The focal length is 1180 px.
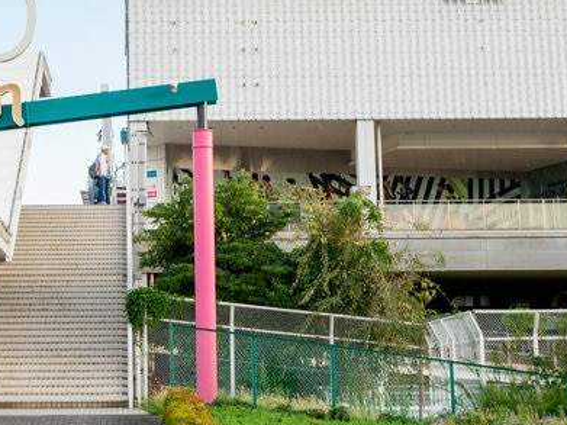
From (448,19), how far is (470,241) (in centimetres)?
729

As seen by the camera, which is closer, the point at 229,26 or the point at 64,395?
the point at 64,395

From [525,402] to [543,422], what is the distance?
1609mm

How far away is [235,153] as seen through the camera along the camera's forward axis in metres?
39.8

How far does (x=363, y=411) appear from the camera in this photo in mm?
19130

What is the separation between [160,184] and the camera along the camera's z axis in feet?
127

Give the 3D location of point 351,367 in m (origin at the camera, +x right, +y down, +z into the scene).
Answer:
(1.05, 2.45, 19.10)

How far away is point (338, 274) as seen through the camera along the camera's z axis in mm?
23550

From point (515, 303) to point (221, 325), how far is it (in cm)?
1834

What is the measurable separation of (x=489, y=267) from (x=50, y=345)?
46.7 feet

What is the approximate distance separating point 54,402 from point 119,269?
612cm

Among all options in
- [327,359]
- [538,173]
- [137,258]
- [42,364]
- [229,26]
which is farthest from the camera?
[538,173]

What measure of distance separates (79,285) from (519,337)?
11036 mm

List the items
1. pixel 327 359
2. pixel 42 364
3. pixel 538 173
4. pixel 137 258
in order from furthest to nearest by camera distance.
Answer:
1. pixel 538 173
2. pixel 137 258
3. pixel 42 364
4. pixel 327 359

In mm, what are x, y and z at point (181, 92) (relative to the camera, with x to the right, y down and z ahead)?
(-1756, -2089, 20348)

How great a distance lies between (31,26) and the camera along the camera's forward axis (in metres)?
19.1

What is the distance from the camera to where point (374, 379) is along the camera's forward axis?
19164 millimetres

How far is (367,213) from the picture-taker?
981 inches

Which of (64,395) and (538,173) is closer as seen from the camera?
(64,395)

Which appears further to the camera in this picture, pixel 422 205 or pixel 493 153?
pixel 493 153

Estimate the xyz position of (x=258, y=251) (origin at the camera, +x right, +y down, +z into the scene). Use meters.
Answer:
(-0.55, 0.84, 25.65)

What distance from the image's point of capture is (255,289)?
24932 mm

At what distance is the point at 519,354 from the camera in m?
20.7
